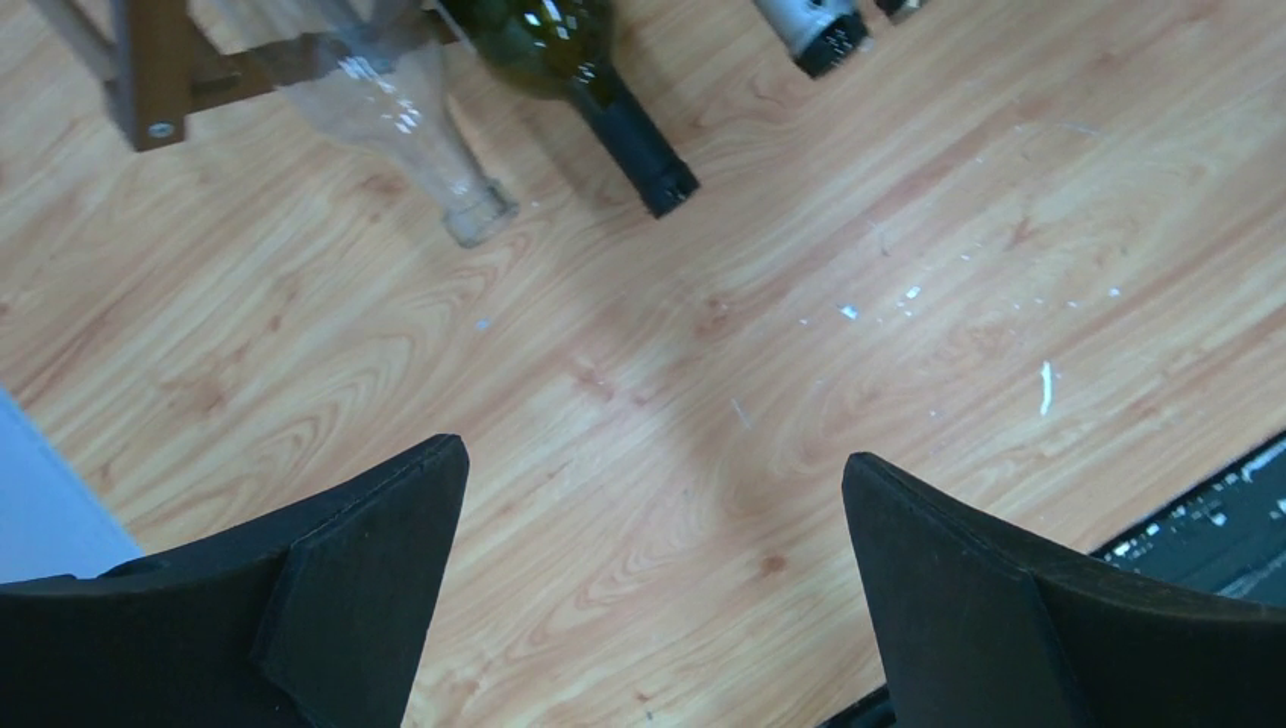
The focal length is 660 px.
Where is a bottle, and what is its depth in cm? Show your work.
Position in the image: (351, 61)
Opposite edges: (337, 138), (436, 38)
Span in pixels = √((436 − 337)² + (138 − 38)²) = 141 px
Actual span ≈ 5.7 cm
Depth = focal length × actual span / span in pixels = 660 × 5.7 / 141 = 26.7 cm
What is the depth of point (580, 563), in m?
0.439
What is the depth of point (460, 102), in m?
0.402
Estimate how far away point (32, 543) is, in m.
0.429
